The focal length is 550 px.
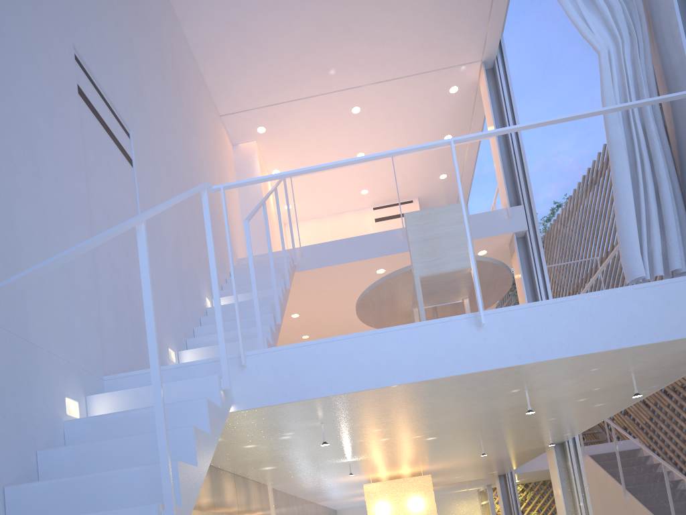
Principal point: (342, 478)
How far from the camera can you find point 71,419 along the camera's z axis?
1394 mm

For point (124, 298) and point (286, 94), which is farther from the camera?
point (286, 94)

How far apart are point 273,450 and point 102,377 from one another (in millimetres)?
798

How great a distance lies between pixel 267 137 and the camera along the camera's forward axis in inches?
155

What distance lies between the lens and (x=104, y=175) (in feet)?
5.92

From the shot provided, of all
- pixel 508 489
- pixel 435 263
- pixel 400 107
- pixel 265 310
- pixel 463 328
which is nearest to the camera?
pixel 463 328

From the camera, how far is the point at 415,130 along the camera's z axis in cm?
407

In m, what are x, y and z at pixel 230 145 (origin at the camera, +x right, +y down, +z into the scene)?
(-0.79, -2.36, 3.89)

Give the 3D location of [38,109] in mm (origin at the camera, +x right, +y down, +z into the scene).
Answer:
(-804, -975, 1456)

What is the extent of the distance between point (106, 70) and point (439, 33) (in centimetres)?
231

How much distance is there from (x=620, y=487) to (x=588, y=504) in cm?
159

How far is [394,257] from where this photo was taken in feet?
11.5

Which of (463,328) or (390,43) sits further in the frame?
(390,43)

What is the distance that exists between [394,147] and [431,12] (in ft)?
3.54

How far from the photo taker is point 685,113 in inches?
60.8

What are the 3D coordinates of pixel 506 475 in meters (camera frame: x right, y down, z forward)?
(1.51, -0.03, 5.09)

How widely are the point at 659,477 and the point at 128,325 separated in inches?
176

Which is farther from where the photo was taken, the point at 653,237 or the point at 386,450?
the point at 386,450

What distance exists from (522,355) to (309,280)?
98.3 inches

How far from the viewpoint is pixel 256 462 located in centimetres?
247

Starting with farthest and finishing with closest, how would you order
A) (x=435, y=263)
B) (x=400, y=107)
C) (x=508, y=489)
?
(x=508, y=489) > (x=400, y=107) > (x=435, y=263)

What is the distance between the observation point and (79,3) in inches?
70.7

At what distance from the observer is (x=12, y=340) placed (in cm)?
121
